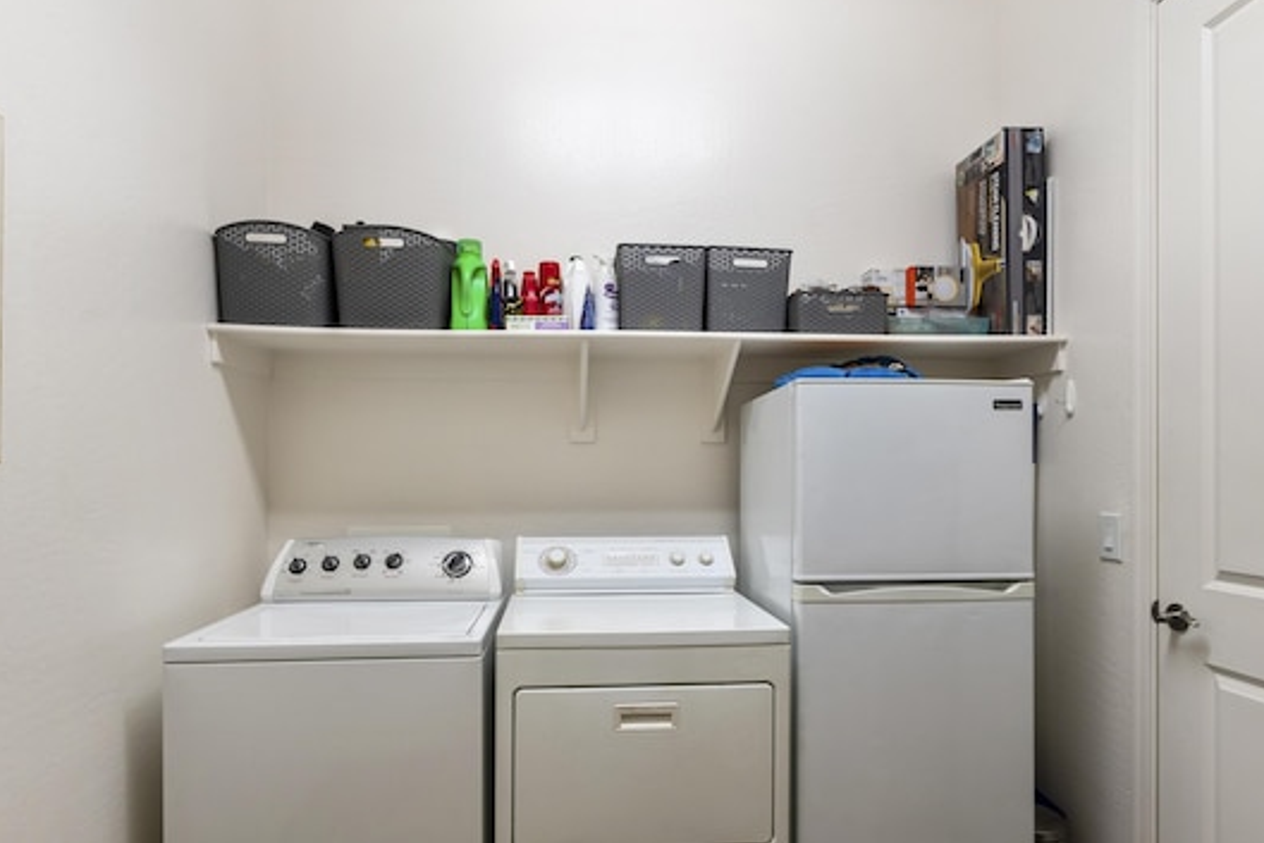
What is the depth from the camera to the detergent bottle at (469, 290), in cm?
192.8
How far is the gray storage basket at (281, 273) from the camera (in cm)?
182.8
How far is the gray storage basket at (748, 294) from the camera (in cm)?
195.7
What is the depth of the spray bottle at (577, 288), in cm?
196.8
